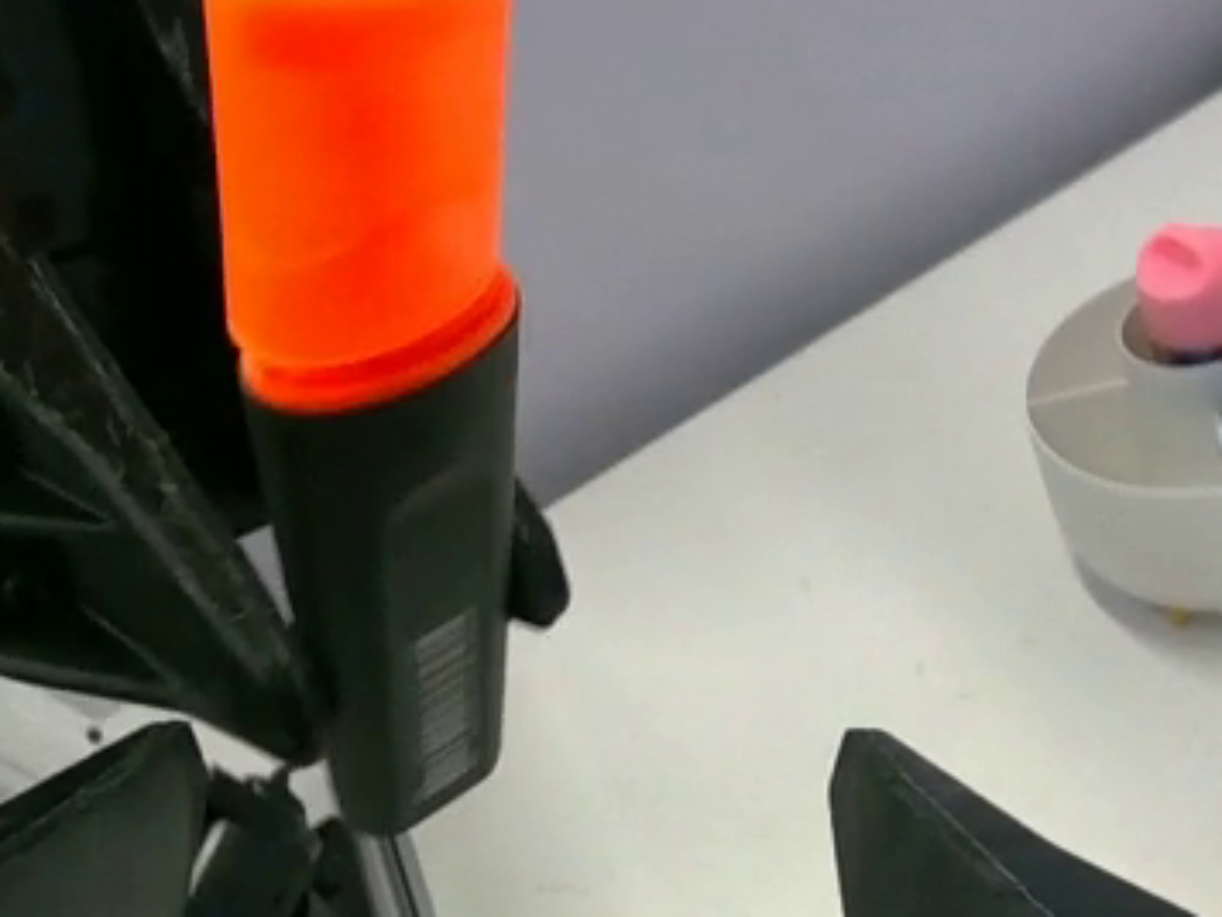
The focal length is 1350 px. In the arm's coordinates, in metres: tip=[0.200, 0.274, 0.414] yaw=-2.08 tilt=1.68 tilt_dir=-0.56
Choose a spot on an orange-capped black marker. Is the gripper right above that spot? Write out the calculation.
Orange-capped black marker: at (351, 1)
Going straight down, the gripper lands at: (509, 757)
Offset right in the picture ~ 0.026 m, after correcting for the viewing angle (in raw pixels, the point is left of the landing spot)
Offset up in the picture ~ 0.000 m
Picture right, in the arm's axes = (cos(yaw), sin(yaw)) = (cos(-2.08), sin(-2.08)) = (-0.487, -0.873)
Picture up, in the arm's axes = (-sin(yaw), cos(yaw)) = (0.873, -0.487)
Move = offset right * picture right + offset up * picture up = 0.026 * (-0.487, -0.873) + 0.000 * (0.873, -0.487) = (-0.013, -0.023) m
Target = tip + move = (0.200, 0.274) + (-0.013, -0.023) = (0.187, 0.251) m
Distance to move = sqrt((-0.013)**2 + (-0.023)**2) = 0.026 m
Lined up (within 0.02 m)? 0.026 >= 0.02, so no
